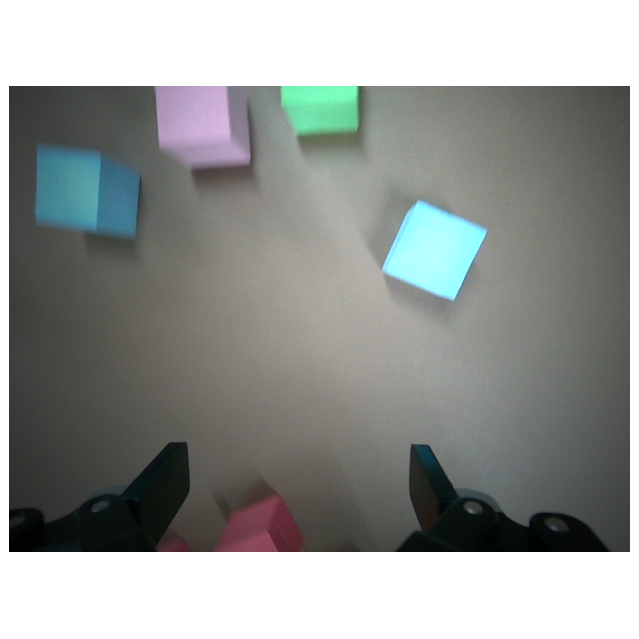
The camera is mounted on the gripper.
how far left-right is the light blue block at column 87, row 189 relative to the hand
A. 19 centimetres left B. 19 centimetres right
A
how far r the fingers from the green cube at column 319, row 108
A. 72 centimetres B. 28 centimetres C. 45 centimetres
B
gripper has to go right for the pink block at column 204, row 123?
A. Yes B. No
B
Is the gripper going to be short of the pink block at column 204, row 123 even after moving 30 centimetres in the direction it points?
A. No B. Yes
A
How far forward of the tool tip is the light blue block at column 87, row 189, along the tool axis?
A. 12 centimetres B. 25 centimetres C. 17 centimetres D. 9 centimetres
C
